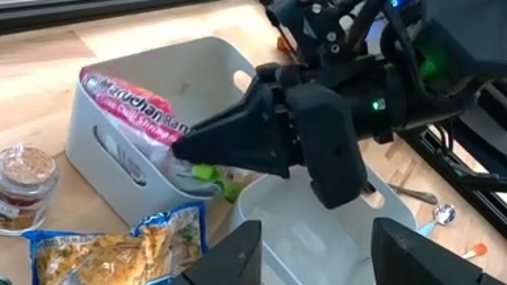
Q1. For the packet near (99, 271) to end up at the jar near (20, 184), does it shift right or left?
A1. left

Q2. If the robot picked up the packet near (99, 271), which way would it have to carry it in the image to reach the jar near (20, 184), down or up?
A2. up

